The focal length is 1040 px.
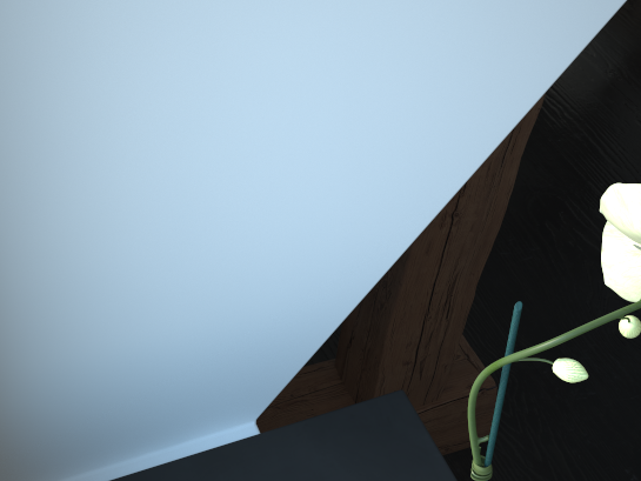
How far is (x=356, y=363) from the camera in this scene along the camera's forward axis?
5.87 ft

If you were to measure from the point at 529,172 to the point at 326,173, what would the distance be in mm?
2009

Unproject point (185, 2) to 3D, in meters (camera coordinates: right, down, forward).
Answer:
(-0.07, -0.12, 0.54)

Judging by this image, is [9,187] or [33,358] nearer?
[9,187]

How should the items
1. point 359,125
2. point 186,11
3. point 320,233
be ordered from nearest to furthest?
1. point 186,11
2. point 359,125
3. point 320,233

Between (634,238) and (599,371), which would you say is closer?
(634,238)

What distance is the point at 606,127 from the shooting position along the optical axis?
2745 millimetres

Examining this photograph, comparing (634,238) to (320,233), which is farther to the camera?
(320,233)

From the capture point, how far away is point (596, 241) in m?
2.40

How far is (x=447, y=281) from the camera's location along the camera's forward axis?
1638 mm

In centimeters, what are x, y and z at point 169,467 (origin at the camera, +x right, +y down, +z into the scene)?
(-11, 16, 75)

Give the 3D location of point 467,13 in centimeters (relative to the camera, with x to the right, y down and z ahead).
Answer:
(9, -14, 62)

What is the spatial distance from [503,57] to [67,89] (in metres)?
0.27

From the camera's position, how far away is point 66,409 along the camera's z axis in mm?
700

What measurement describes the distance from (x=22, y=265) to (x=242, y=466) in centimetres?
23

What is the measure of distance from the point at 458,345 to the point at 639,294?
4.75 ft

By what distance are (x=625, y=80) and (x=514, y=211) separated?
28.0 inches

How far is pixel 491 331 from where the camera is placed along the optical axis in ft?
7.14

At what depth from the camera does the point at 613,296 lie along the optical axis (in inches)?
88.9

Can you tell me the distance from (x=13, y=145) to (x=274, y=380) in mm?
284

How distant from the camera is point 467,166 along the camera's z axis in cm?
70

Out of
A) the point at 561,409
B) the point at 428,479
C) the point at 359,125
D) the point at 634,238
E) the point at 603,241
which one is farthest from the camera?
the point at 561,409

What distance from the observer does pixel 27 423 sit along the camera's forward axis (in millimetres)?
695
